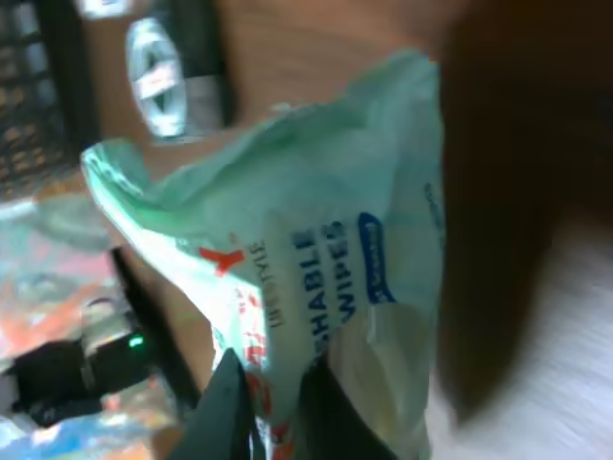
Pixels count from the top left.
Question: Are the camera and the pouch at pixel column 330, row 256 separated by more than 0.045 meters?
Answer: yep

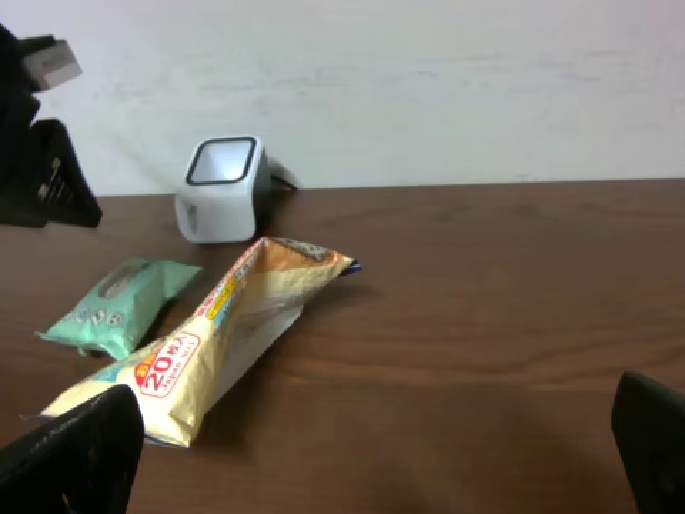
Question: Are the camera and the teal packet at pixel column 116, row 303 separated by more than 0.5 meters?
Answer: nope

